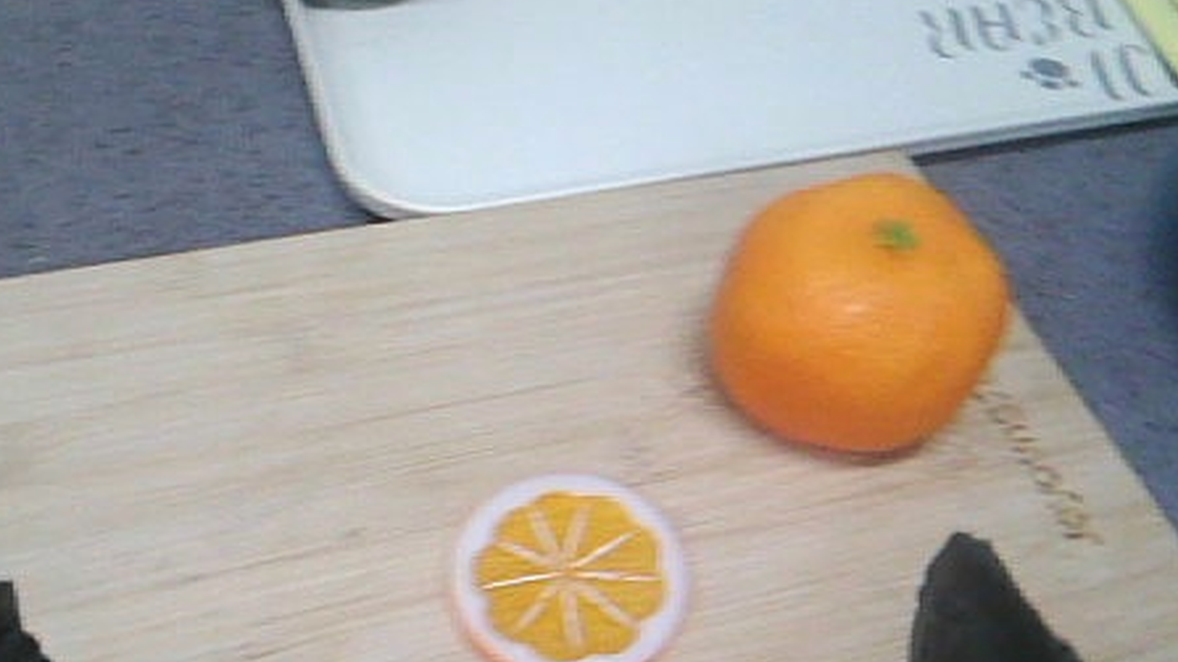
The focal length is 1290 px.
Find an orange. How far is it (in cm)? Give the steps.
Location: (857, 325)
Edge pixels: (794, 440), (923, 183)
Size in the image = √((923 - 794)² + (440 - 183)²) = 288 px
True size ≈ 7.4 cm
Distance = focal length × true size / size in the image = 1290 × 7.4 / 288 = 33.1 cm
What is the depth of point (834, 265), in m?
0.32
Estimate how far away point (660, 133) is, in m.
0.45
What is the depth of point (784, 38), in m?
0.49
